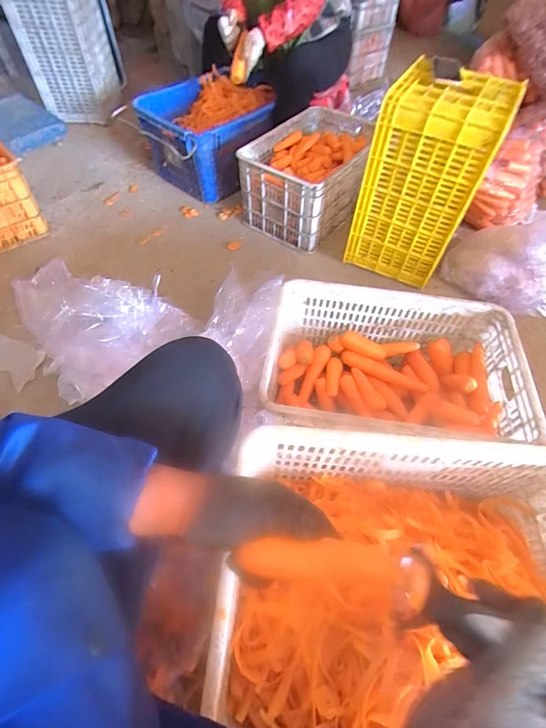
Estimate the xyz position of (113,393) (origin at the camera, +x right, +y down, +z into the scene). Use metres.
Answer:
(-0.205, 0.038, 0.449)

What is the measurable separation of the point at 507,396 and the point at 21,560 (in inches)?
32.88

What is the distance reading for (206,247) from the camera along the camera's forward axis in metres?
1.252

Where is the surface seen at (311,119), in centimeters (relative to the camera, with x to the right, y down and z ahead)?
(15.4, -97.4, 139.0)

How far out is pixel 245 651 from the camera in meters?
0.523

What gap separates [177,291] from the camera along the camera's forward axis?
4.102 feet

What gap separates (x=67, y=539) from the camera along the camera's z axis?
262mm

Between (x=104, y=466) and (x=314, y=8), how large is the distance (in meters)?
1.628

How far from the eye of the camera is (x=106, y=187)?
1.516 m

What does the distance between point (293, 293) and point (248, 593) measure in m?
0.619

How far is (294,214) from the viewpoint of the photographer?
1.224 meters

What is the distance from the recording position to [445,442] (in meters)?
0.564

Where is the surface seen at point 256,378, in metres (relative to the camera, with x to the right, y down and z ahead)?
(-0.037, 0.032, 0.766)

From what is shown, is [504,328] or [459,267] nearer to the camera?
[504,328]

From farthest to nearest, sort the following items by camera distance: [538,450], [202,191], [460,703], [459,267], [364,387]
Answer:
[202,191] > [459,267] > [364,387] > [538,450] > [460,703]

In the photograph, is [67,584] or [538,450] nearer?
[67,584]

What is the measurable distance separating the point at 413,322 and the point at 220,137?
0.969m

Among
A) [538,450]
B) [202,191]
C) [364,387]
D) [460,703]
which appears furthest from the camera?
[202,191]

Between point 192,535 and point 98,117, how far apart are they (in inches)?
80.66

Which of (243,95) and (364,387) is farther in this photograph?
(243,95)

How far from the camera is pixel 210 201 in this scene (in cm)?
148.6

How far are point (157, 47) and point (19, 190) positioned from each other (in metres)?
1.573

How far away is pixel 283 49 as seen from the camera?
1.287 metres
